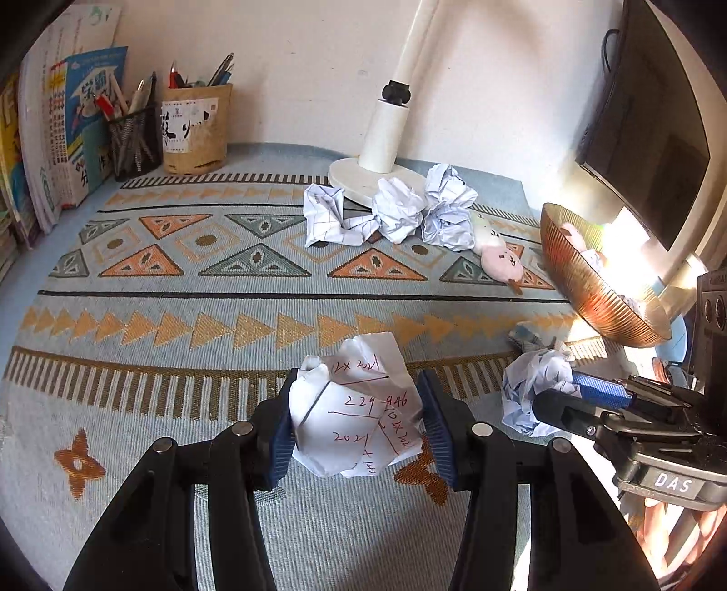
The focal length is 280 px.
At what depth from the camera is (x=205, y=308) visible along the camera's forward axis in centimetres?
16.5

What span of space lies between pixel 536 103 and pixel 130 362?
0.655 m

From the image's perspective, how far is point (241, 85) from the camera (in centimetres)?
27.8

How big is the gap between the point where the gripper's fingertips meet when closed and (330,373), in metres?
0.043

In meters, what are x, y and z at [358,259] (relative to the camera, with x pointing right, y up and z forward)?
(-0.001, 0.038, 0.235)

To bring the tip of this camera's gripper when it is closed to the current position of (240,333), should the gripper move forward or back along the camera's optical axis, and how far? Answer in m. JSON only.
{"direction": "forward", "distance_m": 0.029}

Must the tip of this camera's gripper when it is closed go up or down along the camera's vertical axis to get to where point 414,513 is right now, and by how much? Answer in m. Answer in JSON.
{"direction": "down", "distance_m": 0.071}

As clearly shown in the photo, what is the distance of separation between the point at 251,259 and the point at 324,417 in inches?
6.21

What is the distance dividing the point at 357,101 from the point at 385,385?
0.405 meters

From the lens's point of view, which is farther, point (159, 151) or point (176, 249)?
point (159, 151)

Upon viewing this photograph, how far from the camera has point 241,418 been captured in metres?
0.126

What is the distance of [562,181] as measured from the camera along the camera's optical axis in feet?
1.559

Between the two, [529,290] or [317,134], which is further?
[317,134]

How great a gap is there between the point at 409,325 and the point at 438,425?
0.115 m

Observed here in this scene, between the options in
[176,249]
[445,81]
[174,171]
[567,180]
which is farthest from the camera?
[567,180]

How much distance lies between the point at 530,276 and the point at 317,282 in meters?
0.258

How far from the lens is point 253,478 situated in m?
0.063

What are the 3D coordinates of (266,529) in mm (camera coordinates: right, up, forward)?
(-43, -102, 91)

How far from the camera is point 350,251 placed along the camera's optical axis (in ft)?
0.787

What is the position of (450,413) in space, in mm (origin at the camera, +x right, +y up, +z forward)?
(30, -37, 86)

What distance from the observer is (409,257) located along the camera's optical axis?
0.254 m

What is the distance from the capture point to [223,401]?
5.06 inches

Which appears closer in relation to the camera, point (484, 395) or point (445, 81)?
point (484, 395)

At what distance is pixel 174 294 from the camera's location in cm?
16.5

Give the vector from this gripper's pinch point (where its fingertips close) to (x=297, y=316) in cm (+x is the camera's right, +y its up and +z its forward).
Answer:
(-4.1, 2.7, 4.9)

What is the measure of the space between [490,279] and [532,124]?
1.271 ft

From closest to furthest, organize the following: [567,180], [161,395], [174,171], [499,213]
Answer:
[161,395] → [174,171] → [499,213] → [567,180]
